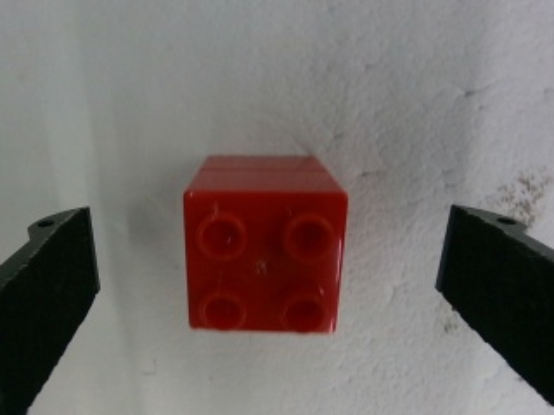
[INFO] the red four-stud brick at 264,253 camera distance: 3 inches.
